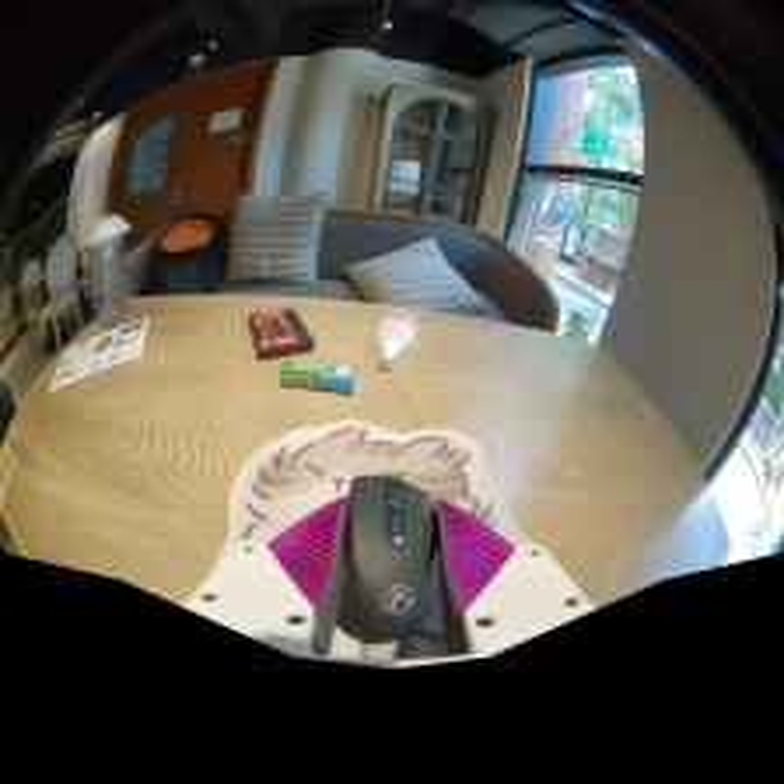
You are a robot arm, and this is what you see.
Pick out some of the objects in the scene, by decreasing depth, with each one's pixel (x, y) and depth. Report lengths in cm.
1. grey sofa: [509, 288], 124.9 cm
2. striped pillow: [418, 274], 117.8 cm
3. striped pillow: [271, 236], 111.9 cm
4. black and orange bag: [187, 253], 94.1 cm
5. clear plastic bottle: [397, 330], 43.8 cm
6. black and red box: [274, 334], 39.9 cm
7. green and blue box: [341, 379], 33.6 cm
8. beige mouse pad: [295, 474], 24.4 cm

